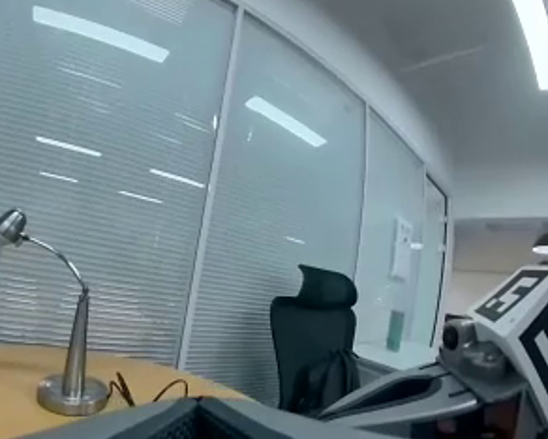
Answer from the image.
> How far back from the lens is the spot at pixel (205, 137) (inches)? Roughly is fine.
44 in
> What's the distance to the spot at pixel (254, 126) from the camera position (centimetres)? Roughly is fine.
132 cm
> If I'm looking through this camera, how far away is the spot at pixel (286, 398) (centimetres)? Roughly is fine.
95 cm
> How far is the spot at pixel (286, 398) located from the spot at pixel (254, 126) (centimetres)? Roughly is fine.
117 cm
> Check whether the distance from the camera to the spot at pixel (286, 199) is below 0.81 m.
No
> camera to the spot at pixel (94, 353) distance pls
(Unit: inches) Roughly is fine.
28 in
